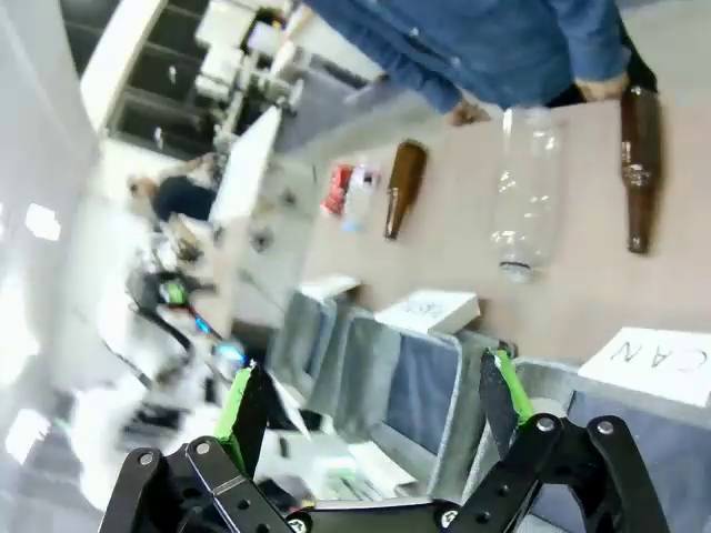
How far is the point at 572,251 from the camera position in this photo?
1.479 feet

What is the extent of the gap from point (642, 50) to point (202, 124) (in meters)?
5.603

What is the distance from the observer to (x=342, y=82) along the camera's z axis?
3503 millimetres

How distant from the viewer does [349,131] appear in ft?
10.365

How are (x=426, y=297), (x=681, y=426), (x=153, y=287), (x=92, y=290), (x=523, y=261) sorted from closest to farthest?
(x=681, y=426), (x=523, y=261), (x=426, y=297), (x=153, y=287), (x=92, y=290)

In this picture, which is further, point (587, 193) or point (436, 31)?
point (436, 31)

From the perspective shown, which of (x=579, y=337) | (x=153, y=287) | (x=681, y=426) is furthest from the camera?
(x=153, y=287)

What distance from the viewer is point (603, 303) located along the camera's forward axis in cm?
40.0

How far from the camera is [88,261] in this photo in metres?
4.619

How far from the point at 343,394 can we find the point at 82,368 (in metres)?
5.455

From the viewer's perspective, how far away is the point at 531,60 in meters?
0.532

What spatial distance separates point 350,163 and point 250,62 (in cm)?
518.8

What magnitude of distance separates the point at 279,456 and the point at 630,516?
949 millimetres

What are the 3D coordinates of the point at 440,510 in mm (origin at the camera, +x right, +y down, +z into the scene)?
(18, 50, 74)

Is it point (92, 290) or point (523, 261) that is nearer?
point (523, 261)

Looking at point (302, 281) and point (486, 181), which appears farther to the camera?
point (302, 281)

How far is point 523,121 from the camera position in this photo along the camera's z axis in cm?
55.9

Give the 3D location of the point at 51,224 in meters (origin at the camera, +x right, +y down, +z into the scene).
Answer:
(-3.415, -0.563, 3.610)

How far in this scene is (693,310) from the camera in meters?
0.302

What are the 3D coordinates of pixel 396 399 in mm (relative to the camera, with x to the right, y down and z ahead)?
(67, 208, 656)

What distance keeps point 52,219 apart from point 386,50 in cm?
457.9

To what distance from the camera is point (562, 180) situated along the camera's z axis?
48.1 centimetres

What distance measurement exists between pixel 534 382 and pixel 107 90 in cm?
597.4
